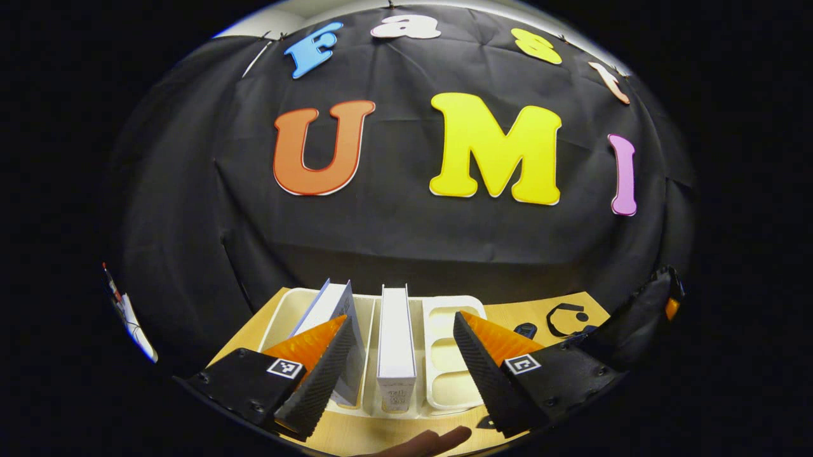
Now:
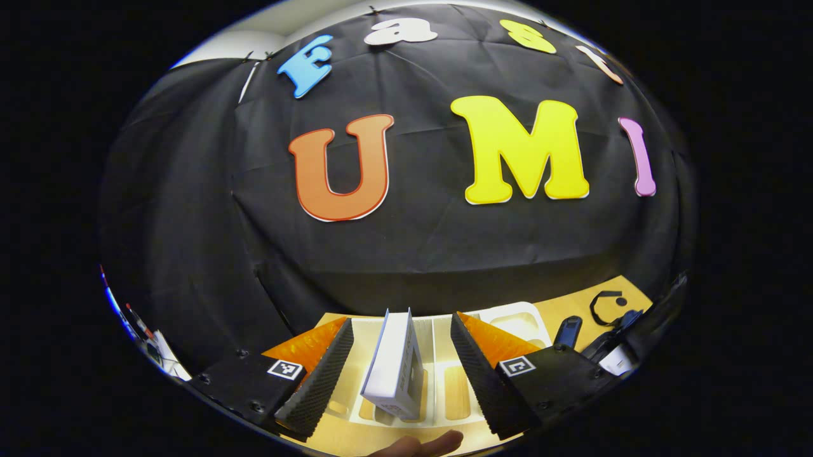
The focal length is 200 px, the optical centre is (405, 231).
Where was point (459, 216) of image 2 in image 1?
[421, 205]
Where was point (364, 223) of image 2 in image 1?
[330, 200]
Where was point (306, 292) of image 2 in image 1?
[266, 264]
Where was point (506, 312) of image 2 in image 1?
[449, 303]
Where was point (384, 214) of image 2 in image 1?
[349, 193]
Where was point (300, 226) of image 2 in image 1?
[270, 197]
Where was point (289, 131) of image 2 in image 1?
[279, 107]
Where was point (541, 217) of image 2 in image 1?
[504, 217]
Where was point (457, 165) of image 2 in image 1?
[427, 155]
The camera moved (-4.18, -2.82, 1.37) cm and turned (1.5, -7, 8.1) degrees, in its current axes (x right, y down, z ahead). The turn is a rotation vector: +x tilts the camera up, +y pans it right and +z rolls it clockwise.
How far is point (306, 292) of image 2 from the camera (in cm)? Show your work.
Same point in image 1: (266, 264)
Lens distortion: too large to triangulate
Depth by eye: about 58.5 cm
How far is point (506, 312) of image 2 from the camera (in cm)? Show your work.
Same point in image 1: (449, 303)
Lens distortion: too large to triangulate
Depth by eye: about 27.7 cm
